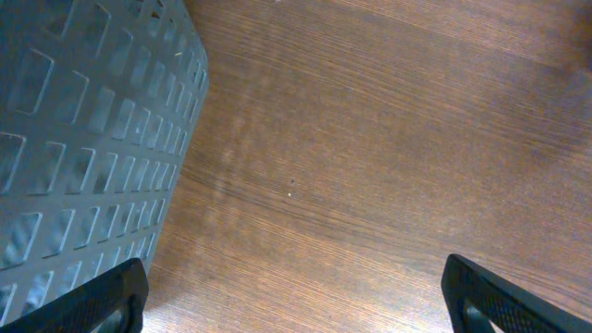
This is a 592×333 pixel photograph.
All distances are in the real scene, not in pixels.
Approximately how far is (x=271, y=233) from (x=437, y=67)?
0.280 metres

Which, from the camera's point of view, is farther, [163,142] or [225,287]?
[225,287]

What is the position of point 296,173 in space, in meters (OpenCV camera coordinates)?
(-0.002, 0.007, 0.354)

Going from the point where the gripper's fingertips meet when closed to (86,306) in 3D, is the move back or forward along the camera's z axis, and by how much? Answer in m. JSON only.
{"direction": "back", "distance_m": 0.027}

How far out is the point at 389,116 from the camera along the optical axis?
0.356 metres

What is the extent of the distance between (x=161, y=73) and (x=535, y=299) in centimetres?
26.6

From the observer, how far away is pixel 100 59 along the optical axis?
0.170 metres

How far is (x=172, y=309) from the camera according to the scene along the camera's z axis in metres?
0.345

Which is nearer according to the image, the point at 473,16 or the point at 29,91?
the point at 29,91

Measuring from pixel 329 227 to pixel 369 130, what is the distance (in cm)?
12.2

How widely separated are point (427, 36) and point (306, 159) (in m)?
0.212

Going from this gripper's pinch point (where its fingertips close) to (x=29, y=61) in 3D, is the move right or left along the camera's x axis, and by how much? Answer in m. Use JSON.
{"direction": "left", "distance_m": 0.115}

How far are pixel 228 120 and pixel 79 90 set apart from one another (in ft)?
0.683

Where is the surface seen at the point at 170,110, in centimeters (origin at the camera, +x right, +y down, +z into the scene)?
(-12.1, -5.4, 28.4)

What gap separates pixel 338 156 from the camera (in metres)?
0.354

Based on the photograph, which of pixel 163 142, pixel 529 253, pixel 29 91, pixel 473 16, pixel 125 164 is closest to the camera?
pixel 29 91

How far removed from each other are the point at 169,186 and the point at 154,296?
13.1cm

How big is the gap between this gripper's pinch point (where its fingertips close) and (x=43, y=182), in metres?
0.147

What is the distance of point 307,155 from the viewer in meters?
0.356

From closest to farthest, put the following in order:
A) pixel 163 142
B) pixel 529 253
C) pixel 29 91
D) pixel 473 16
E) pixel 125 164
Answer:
pixel 29 91 < pixel 125 164 < pixel 163 142 < pixel 529 253 < pixel 473 16

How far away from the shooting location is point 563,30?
0.356 meters

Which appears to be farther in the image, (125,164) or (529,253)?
(529,253)

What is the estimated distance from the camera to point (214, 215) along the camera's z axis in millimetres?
354

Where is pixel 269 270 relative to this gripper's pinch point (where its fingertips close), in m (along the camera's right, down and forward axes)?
(-0.031, 0.085, 0.249)

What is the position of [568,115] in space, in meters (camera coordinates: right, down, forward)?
(0.314, -0.061, 0.345)

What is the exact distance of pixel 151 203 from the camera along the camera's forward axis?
0.302 meters

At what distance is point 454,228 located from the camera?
0.338 metres
